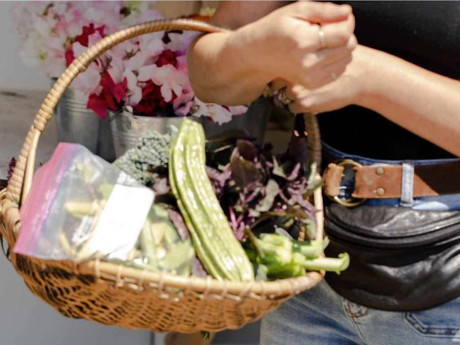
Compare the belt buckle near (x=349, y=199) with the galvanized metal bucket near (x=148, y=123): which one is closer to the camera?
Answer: the belt buckle
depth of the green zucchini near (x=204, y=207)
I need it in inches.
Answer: 39.2 inches
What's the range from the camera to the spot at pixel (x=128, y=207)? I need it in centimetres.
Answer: 97.1 centimetres
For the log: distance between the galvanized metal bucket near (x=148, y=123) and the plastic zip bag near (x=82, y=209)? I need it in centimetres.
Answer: 40.4 centimetres
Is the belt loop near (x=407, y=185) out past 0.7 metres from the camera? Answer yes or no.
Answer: yes
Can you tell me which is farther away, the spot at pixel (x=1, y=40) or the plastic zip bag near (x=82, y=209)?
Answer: the spot at pixel (x=1, y=40)
